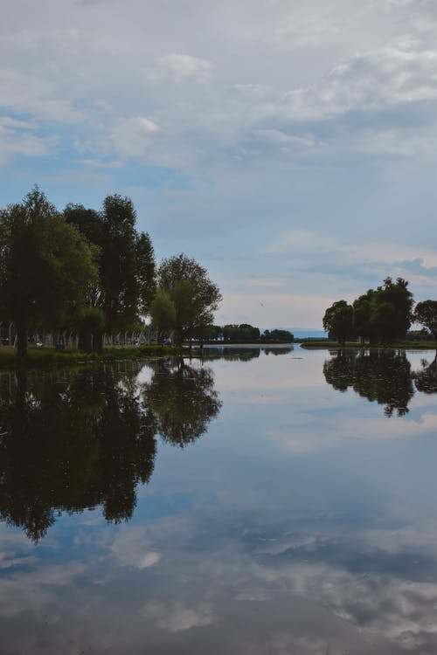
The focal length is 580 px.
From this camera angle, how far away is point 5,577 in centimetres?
662

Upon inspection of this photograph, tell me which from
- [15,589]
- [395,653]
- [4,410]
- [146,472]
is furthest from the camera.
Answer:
[4,410]

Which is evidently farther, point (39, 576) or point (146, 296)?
point (146, 296)

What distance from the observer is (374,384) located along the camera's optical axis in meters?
33.0

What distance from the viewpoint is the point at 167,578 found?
21.3 feet

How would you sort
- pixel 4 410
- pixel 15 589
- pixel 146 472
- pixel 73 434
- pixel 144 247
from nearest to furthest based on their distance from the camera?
pixel 15 589
pixel 146 472
pixel 73 434
pixel 4 410
pixel 144 247

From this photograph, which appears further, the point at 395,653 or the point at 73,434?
the point at 73,434

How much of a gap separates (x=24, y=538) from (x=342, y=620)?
14.7 ft

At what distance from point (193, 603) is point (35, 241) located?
153 feet

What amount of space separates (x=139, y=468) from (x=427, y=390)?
22.0m

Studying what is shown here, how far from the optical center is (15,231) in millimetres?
49562

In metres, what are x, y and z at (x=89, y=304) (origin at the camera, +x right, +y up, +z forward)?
(-15.76, 2.83, 71.19)

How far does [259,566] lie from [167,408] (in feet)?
50.2

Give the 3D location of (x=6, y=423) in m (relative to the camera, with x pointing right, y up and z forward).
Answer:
(-6.58, -2.97, 18.06)

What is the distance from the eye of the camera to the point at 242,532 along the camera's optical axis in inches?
318

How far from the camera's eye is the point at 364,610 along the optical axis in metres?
5.72

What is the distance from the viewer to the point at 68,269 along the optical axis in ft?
167

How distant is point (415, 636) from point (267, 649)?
1.39 metres

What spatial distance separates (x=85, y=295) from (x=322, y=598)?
49.3m

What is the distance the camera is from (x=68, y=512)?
9016 millimetres

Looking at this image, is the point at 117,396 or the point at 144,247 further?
the point at 144,247

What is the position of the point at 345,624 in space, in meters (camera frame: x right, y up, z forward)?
(1.19, -2.79, 5.45)

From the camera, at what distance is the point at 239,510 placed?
916 cm
